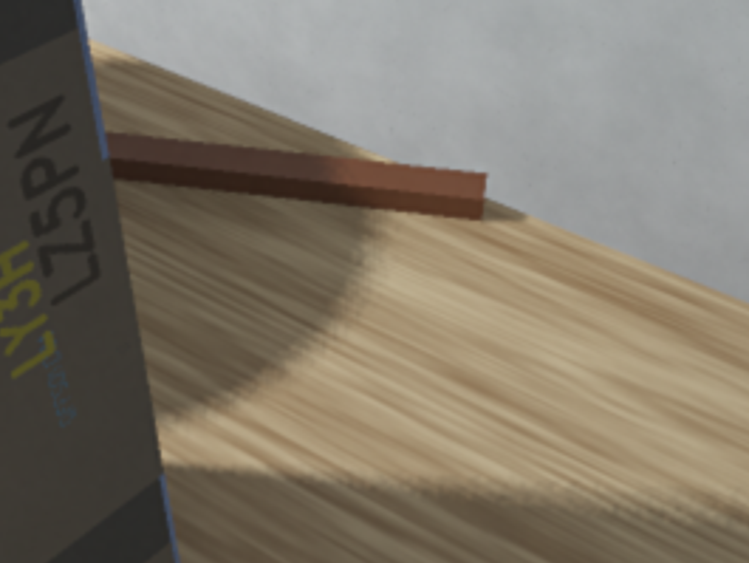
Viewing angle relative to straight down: 44 deg
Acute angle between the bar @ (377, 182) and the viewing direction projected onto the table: 83 deg
